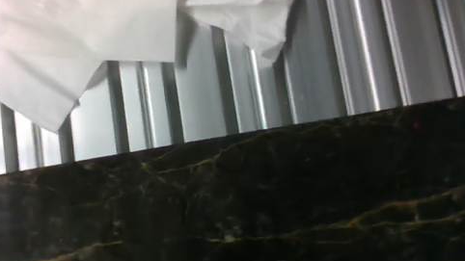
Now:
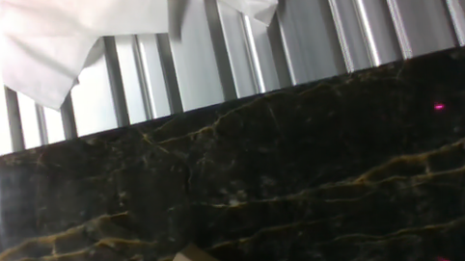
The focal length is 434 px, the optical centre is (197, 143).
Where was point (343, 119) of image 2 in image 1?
[341, 162]
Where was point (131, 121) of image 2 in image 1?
[131, 149]
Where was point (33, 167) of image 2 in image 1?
[26, 189]
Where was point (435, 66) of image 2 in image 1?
[431, 117]
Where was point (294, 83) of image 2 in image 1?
[296, 122]
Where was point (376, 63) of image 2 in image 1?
[376, 108]
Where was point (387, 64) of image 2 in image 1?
[386, 110]
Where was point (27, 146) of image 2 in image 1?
[21, 168]
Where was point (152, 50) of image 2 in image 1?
[156, 78]
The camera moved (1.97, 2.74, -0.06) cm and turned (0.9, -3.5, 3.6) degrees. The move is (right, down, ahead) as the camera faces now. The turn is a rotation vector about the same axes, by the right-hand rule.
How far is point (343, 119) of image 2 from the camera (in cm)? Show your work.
Match in image 1: (341, 162)
Lens distortion: small
Without the rotation = (341, 162) rotated by (-0.9, 3.5, -3.6) degrees = (372, 159)
Shift in y = 159 - 119 = 40 px
Pixels from centre = 159 - 143 = 16 px
Depth = (focal length · move down - pixels from centre · move ahead) / shift = (434 · 2.74 - 16 · (-0.06)) / 40 = (1189.16 - (-0.96)) / 40 = 1190.12 / 40 = 29.8 cm
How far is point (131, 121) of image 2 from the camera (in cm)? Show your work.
Match in image 1: (131, 149)
Lens distortion: small
Without the rotation = (131, 149) rotated by (-0.9, 3.5, -3.6) degrees = (159, 159)
Shift in y = 159 - 121 = 38 px
Pixels from centre = 159 - 143 = 16 px
Depth = (focal length · move down - pixels from centre · move ahead) / shift = (434 · 2.74 - 16 · (-0.06)) / 38 = (1189.16 - (-0.96)) / 38 = 1190.12 / 38 = 31.3 cm
